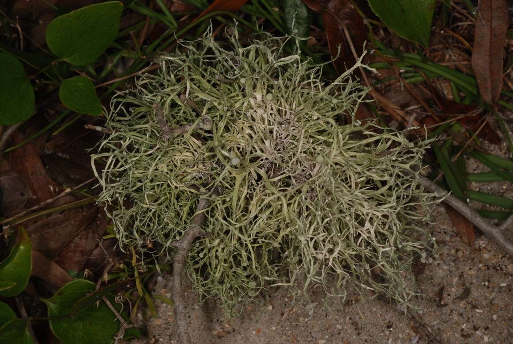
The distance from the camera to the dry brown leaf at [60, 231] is 13.4 in.
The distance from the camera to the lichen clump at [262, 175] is 11.6 in.
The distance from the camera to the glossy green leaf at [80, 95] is 12.2 in.
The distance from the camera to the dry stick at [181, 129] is 11.7 in.
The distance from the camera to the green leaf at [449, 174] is 13.3 in.
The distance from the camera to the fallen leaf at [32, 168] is 13.5 in.
